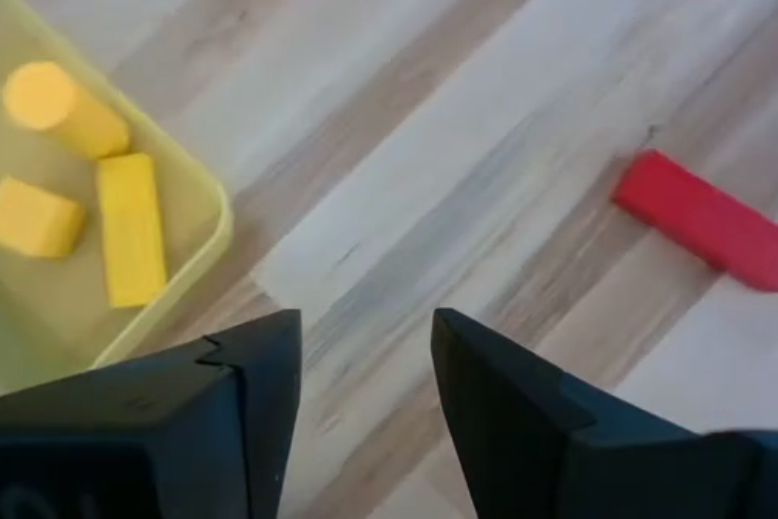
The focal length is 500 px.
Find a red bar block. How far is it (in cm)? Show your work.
Pixel: (664, 195)
Opposite edges: (692, 251), (726, 195)
Span in the image = sqrt((726 - 692)^2 + (251 - 195)^2) = 66 px
Physical span: about 3.2 cm
Depth = focal length * physical span / span in the image = 500 * 3.2 / 66 = 24.2 cm
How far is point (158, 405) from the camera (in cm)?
4.8
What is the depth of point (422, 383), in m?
0.257
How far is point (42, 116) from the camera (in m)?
0.204
